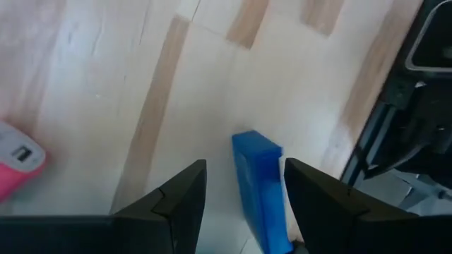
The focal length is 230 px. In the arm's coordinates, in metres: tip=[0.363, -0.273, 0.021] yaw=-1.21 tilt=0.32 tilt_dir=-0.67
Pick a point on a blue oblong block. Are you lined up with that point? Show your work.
Blue oblong block: pixel (258, 187)
Going straight down, the gripper lands at: (248, 169)
Offset right in the image ≈ 0.003 m
Offset up in the image ≈ -0.008 m
Image right, in the arm's axes = (cos(yaw), sin(yaw)) = (cos(-1.21), sin(-1.21)) = (0.353, -0.936)
Image up, in the arm's axes = (-sin(yaw), cos(yaw)) = (0.936, 0.353)
Move = offset right × image right + offset up × image up = 0.003 × (0.353, -0.936) + (-0.008) × (0.936, 0.353) = (-0.006, -0.006) m
Goal = tip + move = (0.363, -0.273) + (-0.006, -0.006) = (0.357, -0.279) m
Distance to move = √((-0.006)² + (-0.006)²) = 0.008 m
Lined up (within 0.02 m)? 0.008 < 0.02, so yes
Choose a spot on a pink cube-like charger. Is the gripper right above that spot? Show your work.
Pink cube-like charger: pixel (18, 164)
Going straight down, the gripper lands at: (248, 169)
Offset right in the image ≈ -0.095 m
Offset up in the image ≈ 0.009 m
Image right, in the arm's axes = (cos(yaw), sin(yaw)) = (cos(-1.21), sin(-1.21)) = (0.353, -0.936)
Image up, in the arm's axes = (-sin(yaw), cos(yaw)) = (0.936, 0.353)
Move = offset right × image right + offset up × image up = -0.095 × (0.353, -0.936) + 0.009 × (0.936, 0.353) = (-0.025, 0.092) m
Goal = tip + move = (0.363, -0.273) + (-0.025, 0.092) = (0.338, -0.181) m
Distance to move = √((-0.025)² + 0.092²) = 0.095 m
Lined up (within 0.02 m)? 0.095 ≥ 0.02, so no
